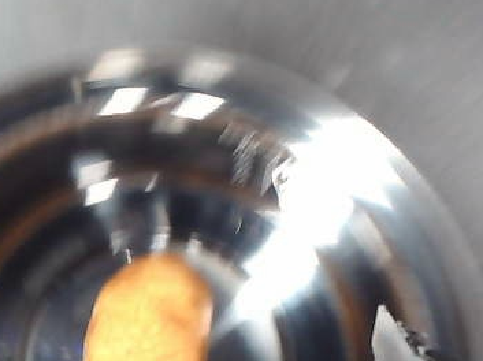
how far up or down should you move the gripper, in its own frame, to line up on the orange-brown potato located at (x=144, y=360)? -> down 6.6 cm
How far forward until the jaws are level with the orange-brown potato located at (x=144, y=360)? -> 9.1 cm
